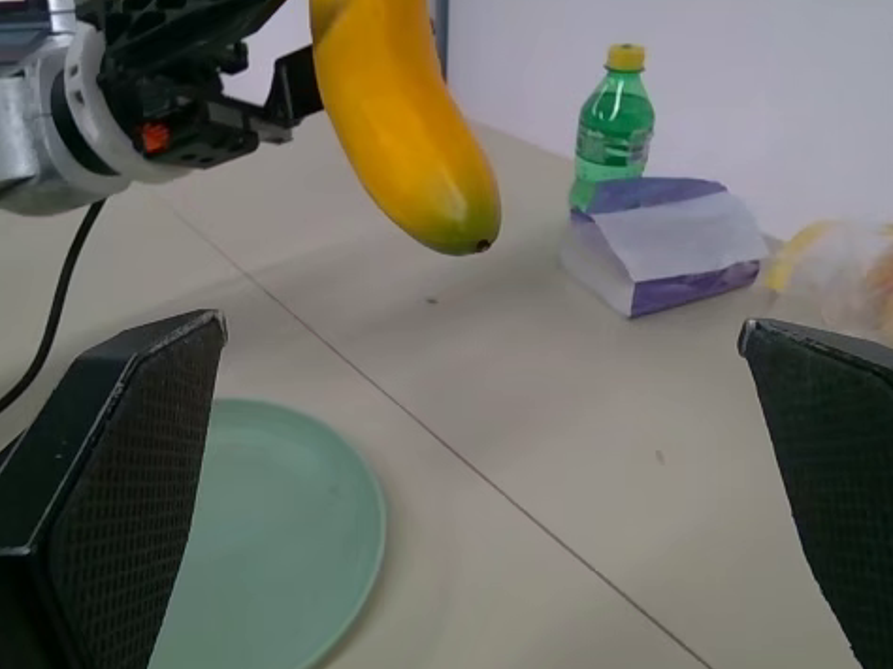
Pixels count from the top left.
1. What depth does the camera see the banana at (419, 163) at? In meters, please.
0.241 m
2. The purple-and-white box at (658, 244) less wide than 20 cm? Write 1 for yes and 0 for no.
1
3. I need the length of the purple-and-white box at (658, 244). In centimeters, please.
15.4 cm
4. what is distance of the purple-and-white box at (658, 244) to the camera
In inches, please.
21.9 in
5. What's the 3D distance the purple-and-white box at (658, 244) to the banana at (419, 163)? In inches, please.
14.7 in
